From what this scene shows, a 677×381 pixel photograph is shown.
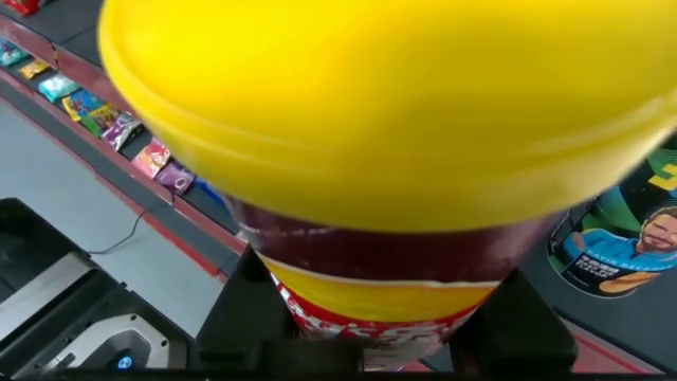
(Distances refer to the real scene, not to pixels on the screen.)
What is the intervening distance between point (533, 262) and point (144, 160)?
0.987 m

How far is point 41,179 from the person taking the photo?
4.879 ft

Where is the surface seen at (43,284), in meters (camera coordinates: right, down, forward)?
(-0.415, 0.126, 0.499)

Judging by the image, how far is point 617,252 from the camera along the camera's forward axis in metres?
0.209

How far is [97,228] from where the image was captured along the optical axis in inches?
52.80

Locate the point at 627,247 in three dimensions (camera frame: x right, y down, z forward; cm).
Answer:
(16.5, 3.0, 20.1)

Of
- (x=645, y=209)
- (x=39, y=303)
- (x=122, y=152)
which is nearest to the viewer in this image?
(x=645, y=209)

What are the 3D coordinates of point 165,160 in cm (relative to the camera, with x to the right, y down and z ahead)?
(-46.6, -9.2, 95.0)

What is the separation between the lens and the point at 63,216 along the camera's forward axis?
137.8 centimetres

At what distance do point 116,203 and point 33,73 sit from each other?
0.512 metres

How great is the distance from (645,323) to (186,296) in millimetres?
1242

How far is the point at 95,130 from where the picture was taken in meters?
1.016

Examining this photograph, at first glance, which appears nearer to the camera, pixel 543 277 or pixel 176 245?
pixel 543 277

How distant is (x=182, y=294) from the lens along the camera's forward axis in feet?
3.991

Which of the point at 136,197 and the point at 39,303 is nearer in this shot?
the point at 39,303

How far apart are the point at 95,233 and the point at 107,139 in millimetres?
522

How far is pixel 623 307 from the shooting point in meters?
0.245

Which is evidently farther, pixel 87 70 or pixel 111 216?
pixel 111 216

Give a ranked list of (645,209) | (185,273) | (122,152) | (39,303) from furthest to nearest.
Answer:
(185,273)
(122,152)
(39,303)
(645,209)

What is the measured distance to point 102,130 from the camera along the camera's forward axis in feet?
3.323

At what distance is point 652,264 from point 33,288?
2.227 feet

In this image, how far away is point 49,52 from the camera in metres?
0.599

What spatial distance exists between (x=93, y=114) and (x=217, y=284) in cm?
65.6
